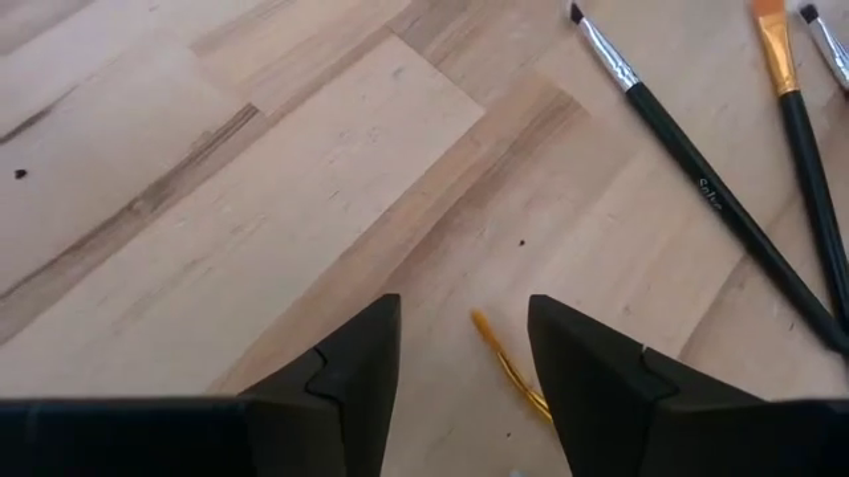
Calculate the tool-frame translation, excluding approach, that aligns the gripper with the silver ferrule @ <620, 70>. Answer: 2.3 in right, 2.4 in up
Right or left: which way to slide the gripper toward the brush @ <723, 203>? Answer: right
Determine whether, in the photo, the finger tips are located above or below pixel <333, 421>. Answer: above
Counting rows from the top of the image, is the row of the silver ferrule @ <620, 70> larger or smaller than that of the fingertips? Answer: smaller
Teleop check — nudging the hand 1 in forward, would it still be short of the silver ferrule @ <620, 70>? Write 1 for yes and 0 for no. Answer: 1
